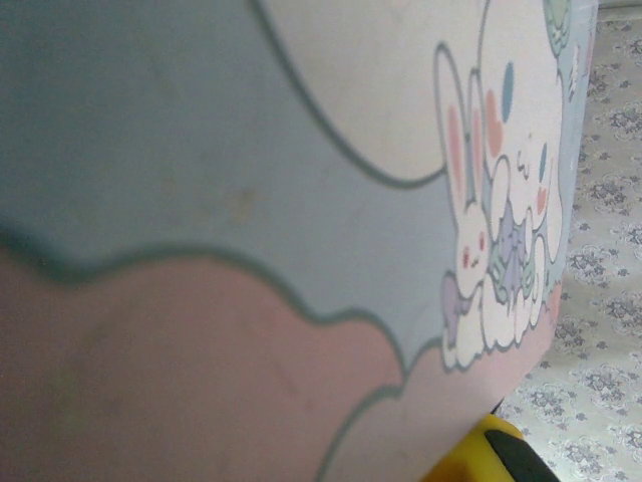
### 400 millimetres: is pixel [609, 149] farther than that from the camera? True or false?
true

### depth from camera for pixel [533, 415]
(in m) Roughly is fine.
approx. 0.59 metres

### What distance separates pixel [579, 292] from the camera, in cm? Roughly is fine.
approx. 59 centimetres

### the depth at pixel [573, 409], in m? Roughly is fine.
approx. 0.57 metres

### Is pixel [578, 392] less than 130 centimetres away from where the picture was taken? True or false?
true

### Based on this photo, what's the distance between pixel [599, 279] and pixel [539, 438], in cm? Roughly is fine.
approx. 25 centimetres

